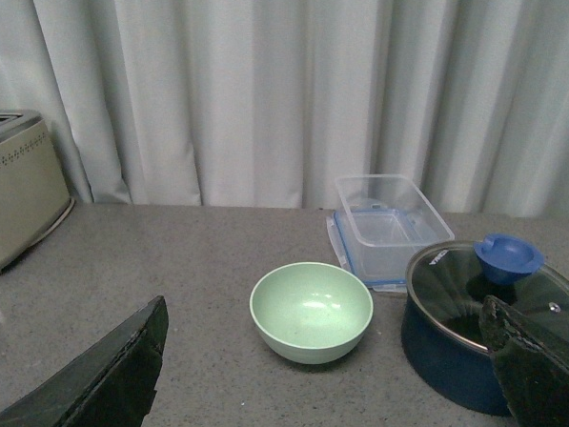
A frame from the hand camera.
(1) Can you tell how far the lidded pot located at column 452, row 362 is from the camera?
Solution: around 34.2 cm
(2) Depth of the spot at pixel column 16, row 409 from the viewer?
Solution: around 6.3 cm
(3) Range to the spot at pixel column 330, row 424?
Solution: around 34.7 cm
